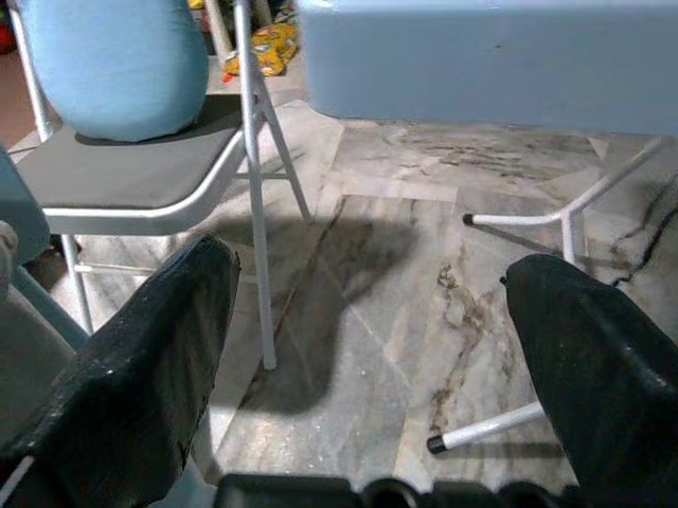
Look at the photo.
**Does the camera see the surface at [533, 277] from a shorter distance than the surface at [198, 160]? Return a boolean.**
true

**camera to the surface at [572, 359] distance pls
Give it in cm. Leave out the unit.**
7.6

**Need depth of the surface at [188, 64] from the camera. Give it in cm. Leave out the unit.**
66.0

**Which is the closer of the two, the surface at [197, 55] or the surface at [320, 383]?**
surface at [197, 55]

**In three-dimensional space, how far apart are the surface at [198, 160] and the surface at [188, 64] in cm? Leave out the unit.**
15.2

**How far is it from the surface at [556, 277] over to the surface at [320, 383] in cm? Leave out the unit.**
79.3

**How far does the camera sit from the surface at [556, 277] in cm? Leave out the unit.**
8.5

